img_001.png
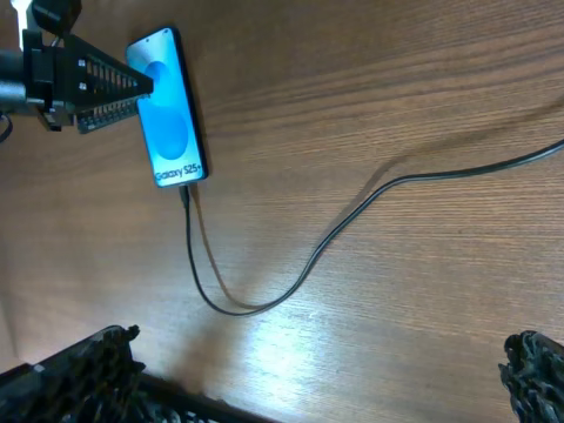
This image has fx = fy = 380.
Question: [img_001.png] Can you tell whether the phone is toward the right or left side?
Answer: left

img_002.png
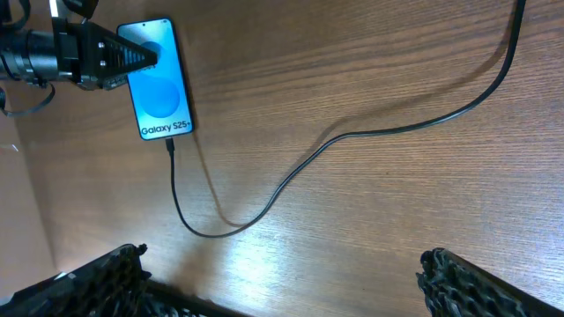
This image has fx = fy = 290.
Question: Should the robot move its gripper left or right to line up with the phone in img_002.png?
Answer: left

